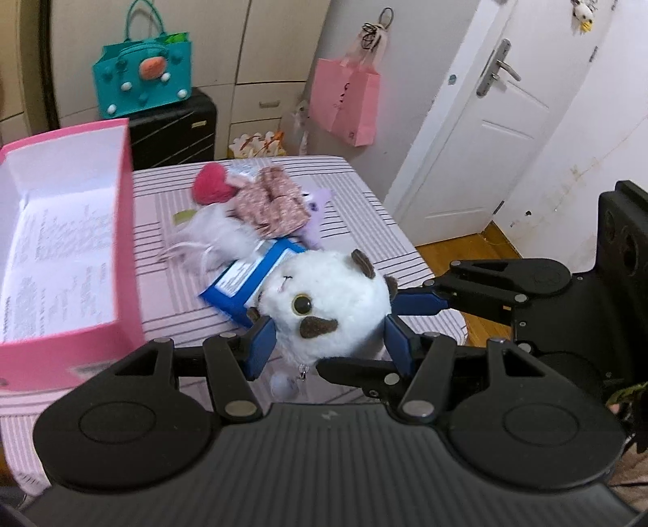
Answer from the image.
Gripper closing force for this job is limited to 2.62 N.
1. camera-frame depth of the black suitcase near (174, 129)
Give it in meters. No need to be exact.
0.80
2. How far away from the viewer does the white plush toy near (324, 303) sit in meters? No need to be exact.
0.15
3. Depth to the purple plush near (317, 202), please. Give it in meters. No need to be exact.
0.40
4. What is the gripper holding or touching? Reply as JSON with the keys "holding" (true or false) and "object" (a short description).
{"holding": true, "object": "white fluffy plush toy with brown ears"}
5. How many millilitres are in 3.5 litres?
3500 millilitres
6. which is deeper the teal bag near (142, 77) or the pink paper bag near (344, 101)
pink paper bag
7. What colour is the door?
White
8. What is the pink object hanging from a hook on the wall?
A bag
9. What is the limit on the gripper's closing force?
2.62 N
